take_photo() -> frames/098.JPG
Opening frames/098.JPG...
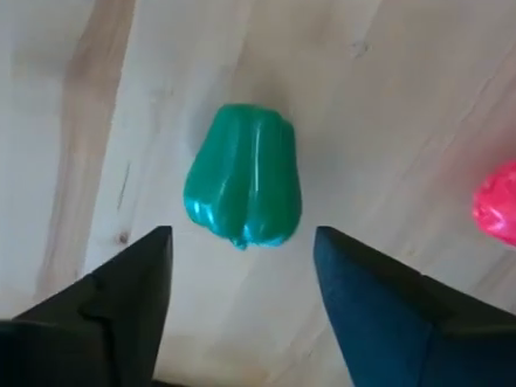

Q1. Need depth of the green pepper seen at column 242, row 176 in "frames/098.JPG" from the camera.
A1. Approx. 137 millimetres.

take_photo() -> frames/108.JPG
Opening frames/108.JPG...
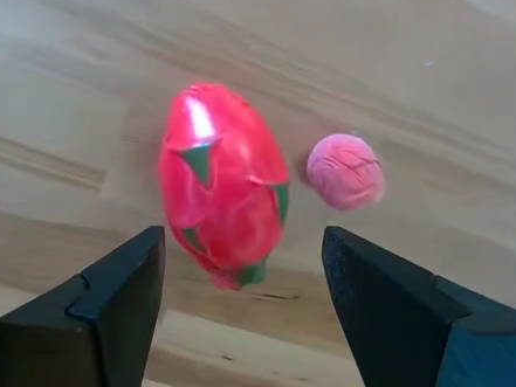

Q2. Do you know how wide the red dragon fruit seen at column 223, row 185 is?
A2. Approx. 44 millimetres.

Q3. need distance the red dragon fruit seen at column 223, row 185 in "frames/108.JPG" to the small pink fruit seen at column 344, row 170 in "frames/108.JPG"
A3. Approx. 55 millimetres.

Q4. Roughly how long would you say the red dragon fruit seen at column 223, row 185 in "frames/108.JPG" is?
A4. Approx. 74 millimetres.

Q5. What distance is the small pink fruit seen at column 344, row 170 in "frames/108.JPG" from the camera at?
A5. Approx. 147 millimetres.

